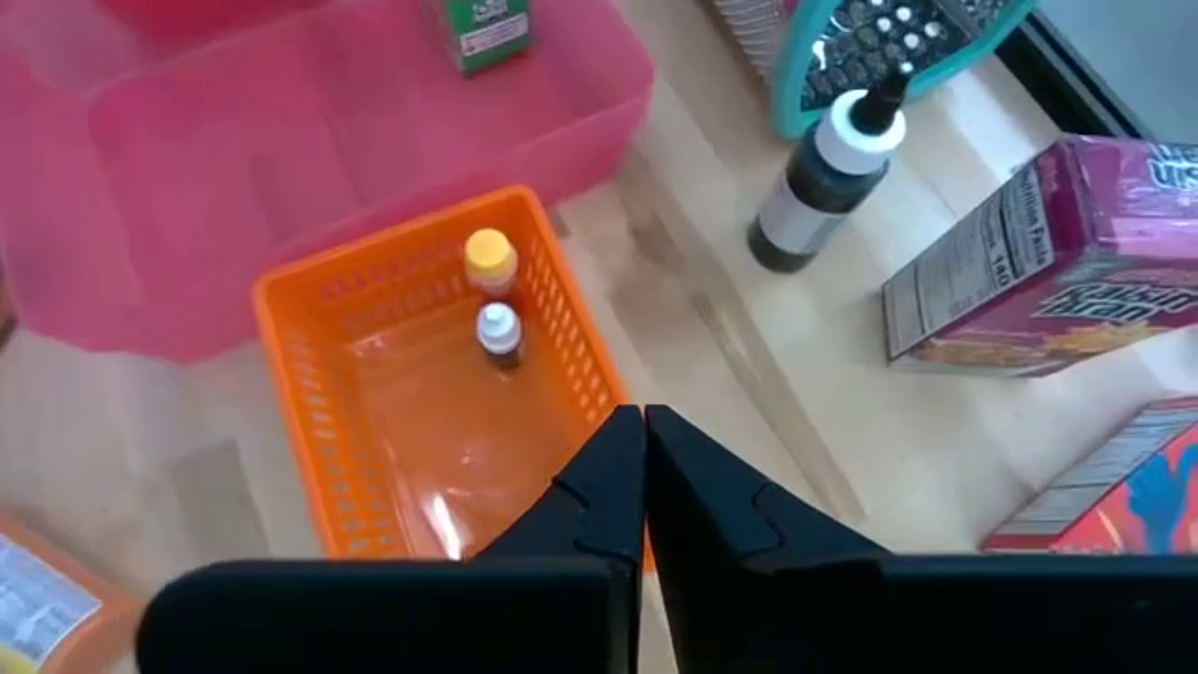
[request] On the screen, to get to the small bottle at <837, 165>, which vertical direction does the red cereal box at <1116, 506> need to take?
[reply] Up
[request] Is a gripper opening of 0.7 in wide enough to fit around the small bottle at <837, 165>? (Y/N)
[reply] N
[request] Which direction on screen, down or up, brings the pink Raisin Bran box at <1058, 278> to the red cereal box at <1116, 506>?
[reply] Down
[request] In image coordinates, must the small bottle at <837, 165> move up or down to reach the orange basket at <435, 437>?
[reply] Down
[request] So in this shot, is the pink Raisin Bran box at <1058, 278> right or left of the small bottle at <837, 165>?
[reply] Right
